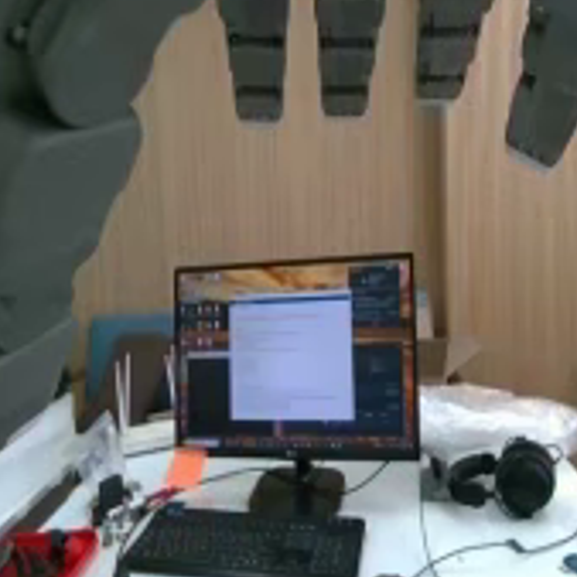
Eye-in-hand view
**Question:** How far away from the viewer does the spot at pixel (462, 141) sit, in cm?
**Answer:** 230

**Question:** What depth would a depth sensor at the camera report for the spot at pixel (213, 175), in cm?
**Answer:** 268

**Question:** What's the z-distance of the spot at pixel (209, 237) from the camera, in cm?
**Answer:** 270

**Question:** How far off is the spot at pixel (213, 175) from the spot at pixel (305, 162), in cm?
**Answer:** 53

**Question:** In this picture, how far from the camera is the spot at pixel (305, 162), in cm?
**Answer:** 261

